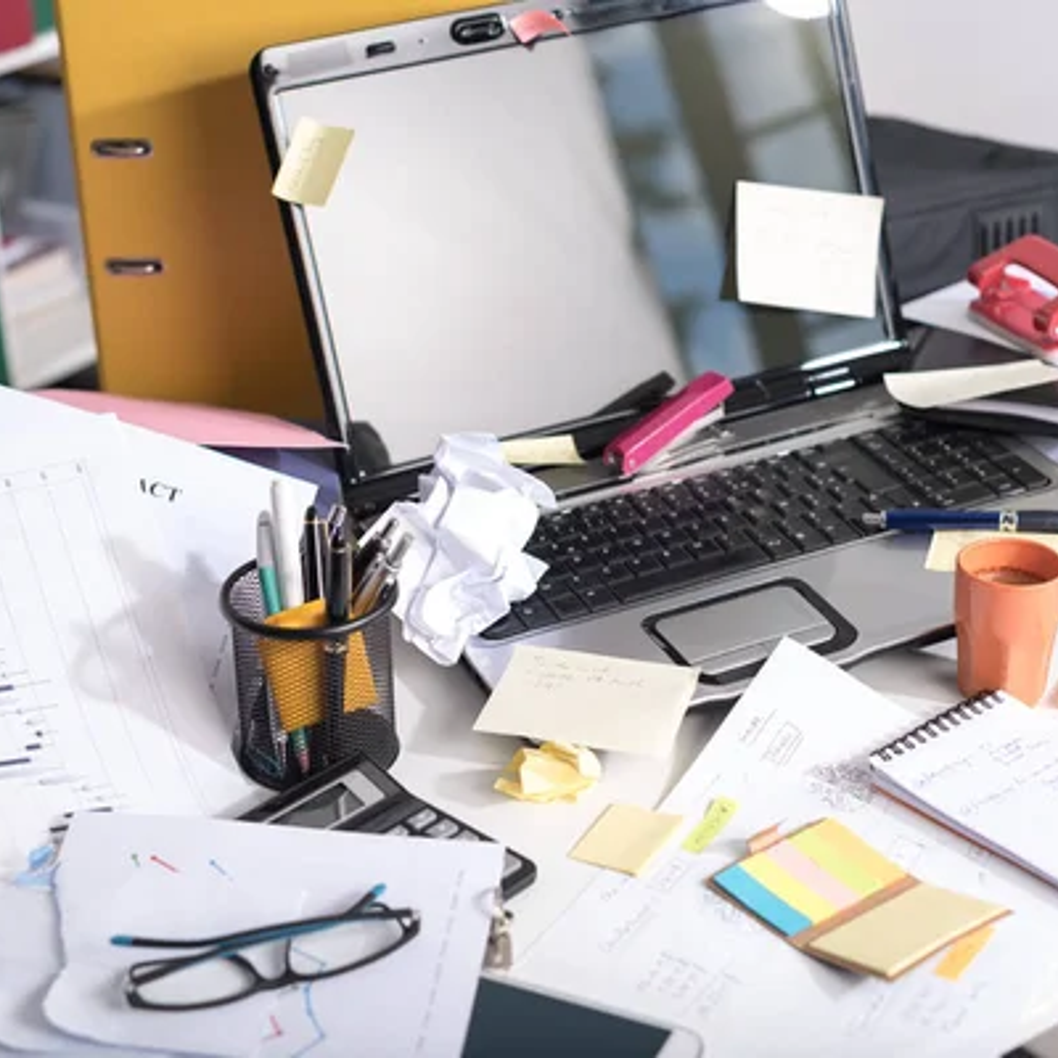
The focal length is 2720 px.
Query: Is the laptop keyboard or is the eyeglasses the farther one from the camera?
Result: The laptop keyboard
Query: Is the surface at x=1048, y=908 or is the surface at x=744, y=490 the farther one from the camera?
Result: The surface at x=744, y=490
Query: What's the depth to the spiral notebook at x=1043, y=797?
Result: 1.34 m
Query: Any idea how far the eyeglasses at x=247, y=979 is from the spiral notebook at x=1043, y=797?
Result: 0.40 m
Query: Find the real distance, not the image one, between the laptop keyboard at x=752, y=514 and the surface at x=853, y=625.
Result: 0.11 m
Query: What's the length of the vector from the surface at x=646, y=778 to the surface at x=1048, y=908?
Result: 0.21 m
